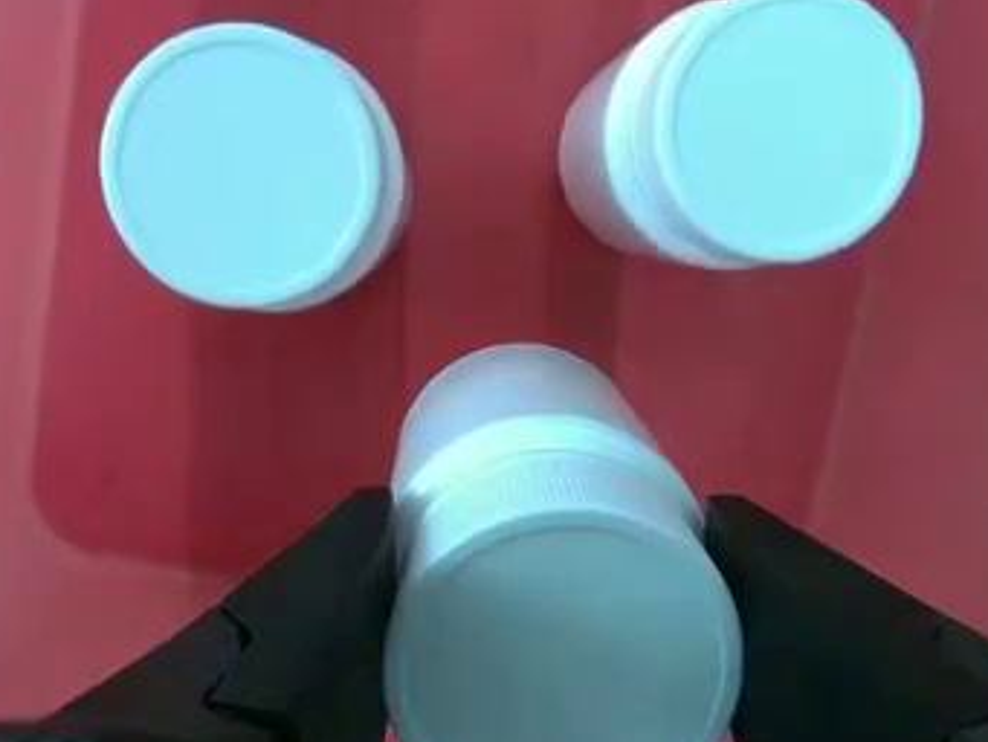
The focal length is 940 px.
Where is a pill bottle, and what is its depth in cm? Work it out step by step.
Position in the image: (557, 613)
Endpoints: (398, 588), (728, 588)
Apparent size = 728 − 398 = 330 px
True size ≈ 3.3 cm
Distance = focal length × true size / apparent size = 940 × 3.3 / 330 = 9.4 cm
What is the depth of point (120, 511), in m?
0.192
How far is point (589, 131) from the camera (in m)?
0.155
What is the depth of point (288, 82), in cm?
11.4
